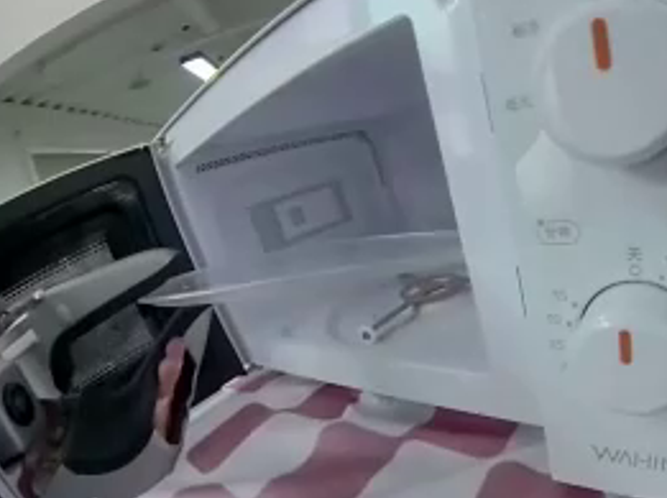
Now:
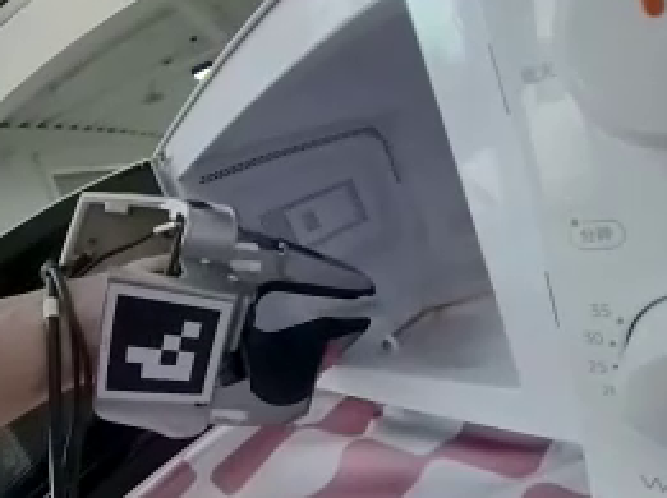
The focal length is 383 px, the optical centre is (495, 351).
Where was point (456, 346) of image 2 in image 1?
[431, 336]
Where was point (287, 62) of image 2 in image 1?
[299, 67]
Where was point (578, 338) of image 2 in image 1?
[542, 321]
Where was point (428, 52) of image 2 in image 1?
[428, 73]
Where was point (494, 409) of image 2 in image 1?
[464, 393]
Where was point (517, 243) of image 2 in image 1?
[493, 242]
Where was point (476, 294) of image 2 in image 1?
[454, 290]
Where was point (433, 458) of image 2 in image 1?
[406, 439]
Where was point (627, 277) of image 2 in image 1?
[581, 268]
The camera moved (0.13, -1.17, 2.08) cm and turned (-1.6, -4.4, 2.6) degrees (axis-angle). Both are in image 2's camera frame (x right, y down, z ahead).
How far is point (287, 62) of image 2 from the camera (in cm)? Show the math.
Match in image 1: (299, 67)
Lens distortion: too large to triangulate
Estimated depth ≈ 13.4 cm
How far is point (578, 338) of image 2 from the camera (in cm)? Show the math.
Match in image 1: (542, 321)
Lens distortion: small
With the camera's turn undone = (542, 321) rotated by (1.6, 4.4, -2.6) degrees = (571, 307)
Parallax in y = 307 − 338 = -31 px
Pixels from centre = 307 − 351 = -44 px
Depth = (focal length × move down − pixels from centre × move ahead) / parallax = (383 × (-1.17) − (-44) × 2.08) / (-31) = (-448.11 − (-91.52)) / (-31) = -356.59 / (-31) = 11.5 cm
